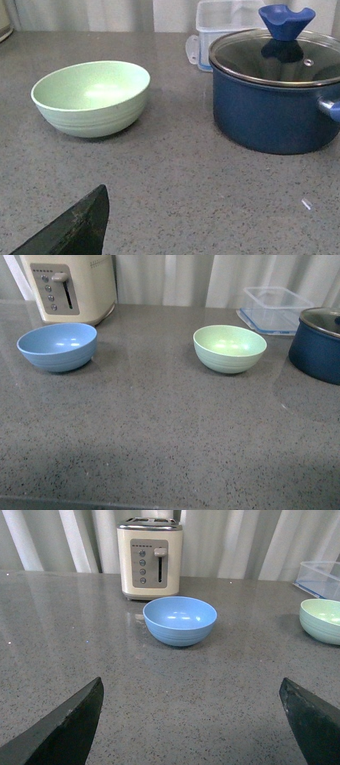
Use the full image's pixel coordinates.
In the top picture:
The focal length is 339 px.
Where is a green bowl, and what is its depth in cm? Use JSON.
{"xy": [91, 98], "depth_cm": 44.8}
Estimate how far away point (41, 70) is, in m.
0.571
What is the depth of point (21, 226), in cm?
28.3
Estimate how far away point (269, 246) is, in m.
0.266
